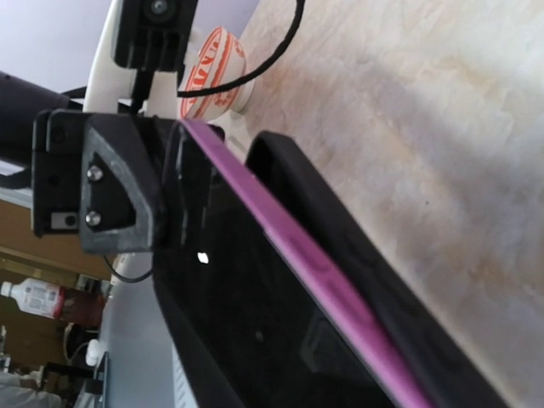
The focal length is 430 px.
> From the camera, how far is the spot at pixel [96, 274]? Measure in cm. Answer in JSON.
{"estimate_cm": 159}
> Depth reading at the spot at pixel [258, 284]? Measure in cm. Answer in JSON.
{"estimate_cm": 9}
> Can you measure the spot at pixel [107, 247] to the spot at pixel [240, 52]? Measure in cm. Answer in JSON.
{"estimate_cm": 32}
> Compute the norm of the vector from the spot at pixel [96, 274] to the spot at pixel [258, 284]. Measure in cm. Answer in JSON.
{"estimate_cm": 166}
